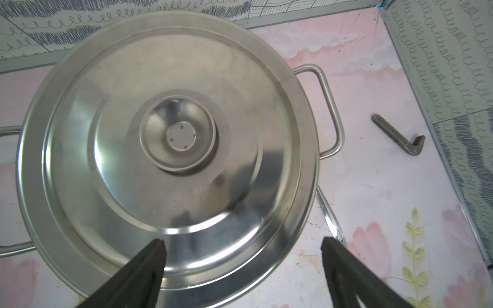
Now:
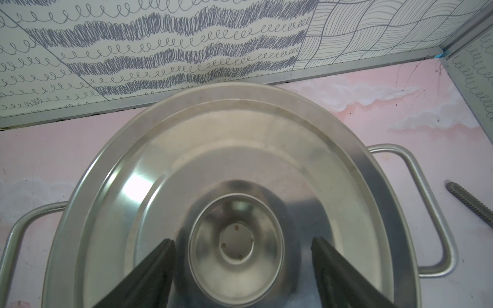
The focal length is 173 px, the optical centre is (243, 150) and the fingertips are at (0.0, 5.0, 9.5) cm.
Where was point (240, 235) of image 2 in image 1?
[184, 132]
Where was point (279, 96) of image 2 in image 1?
[217, 24]
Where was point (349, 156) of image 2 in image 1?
[273, 70]
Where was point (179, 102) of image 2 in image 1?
[122, 29]
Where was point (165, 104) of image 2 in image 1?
[108, 31]
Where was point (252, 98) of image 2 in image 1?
[193, 26]
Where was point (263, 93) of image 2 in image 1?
[203, 22]
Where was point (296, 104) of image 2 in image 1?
[233, 32]
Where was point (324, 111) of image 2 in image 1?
[257, 39]
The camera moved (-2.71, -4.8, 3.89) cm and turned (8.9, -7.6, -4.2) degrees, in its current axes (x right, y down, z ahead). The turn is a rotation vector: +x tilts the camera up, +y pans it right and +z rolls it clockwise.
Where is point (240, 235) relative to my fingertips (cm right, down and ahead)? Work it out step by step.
Same point in image 1: (184, 132)
Lens distortion: small, but non-square pixels can throw off triangulation
Estimated depth ~ 11.6 cm
Right of the camera ~ -0.2 cm
Down from the camera ~ 5.4 cm
Offset = (right, down, depth) - fingertips = (-0.2, 5.4, 11.6) - (0.0, 5.0, 9.5) = (-0.2, 0.4, 2.1) cm
If I closed now, would that point be between the fingertips? no
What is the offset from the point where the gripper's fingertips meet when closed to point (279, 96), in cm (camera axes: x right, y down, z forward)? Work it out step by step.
Same point in image 1: (217, 24)
Lens distortion: small, but non-square pixels can throw off triangulation
Estimated depth ~ 15.8 cm
Right of the camera ~ 3.3 cm
Down from the camera ~ -4.6 cm
Offset = (right, down, depth) - fingertips = (3.3, -4.6, 15.8) - (0.0, 5.0, 9.5) = (3.3, -9.6, 6.3) cm
If I closed now, would that point be between the fingertips? no
